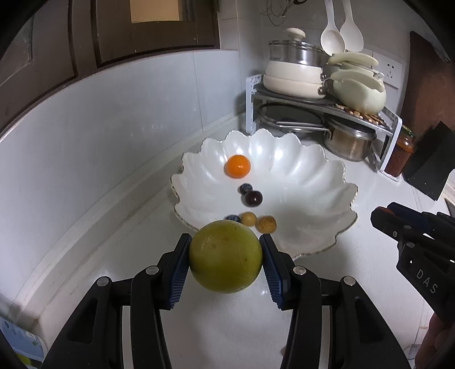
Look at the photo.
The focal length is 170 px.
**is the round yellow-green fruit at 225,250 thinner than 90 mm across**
yes

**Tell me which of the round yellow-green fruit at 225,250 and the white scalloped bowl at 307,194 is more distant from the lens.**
white scalloped bowl

